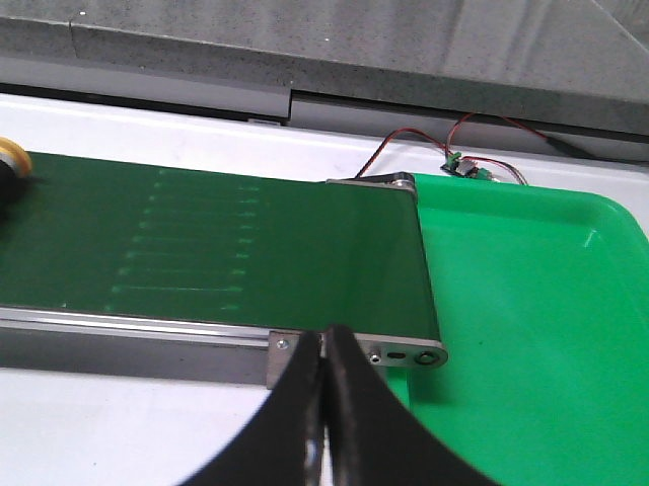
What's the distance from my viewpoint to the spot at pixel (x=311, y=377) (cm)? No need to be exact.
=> 9cm
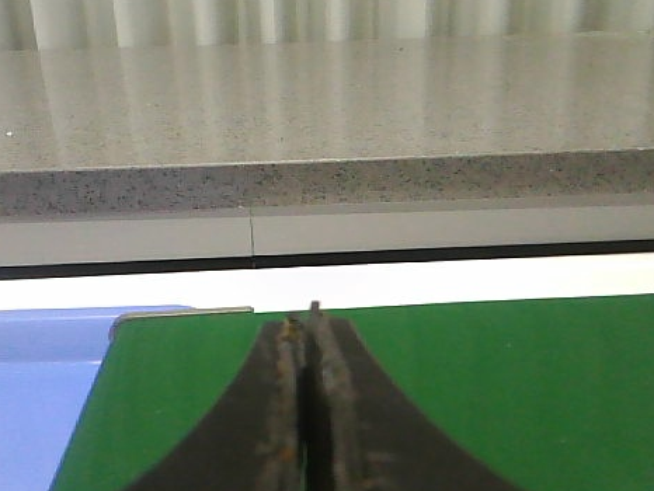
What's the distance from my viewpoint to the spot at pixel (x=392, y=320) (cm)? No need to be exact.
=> 38cm
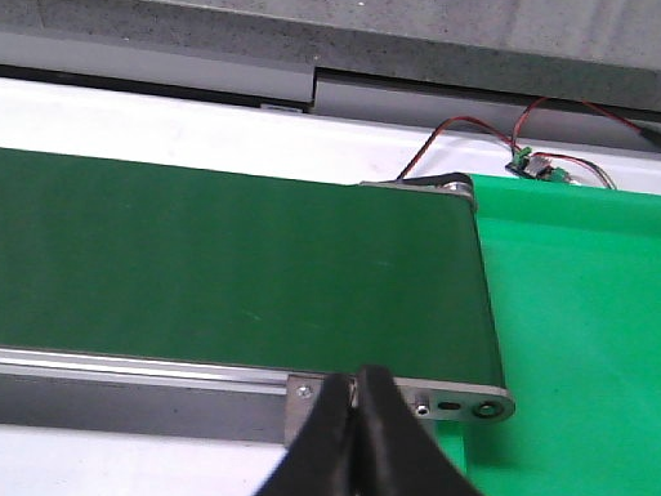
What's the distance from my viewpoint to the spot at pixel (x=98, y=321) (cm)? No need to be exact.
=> 32cm
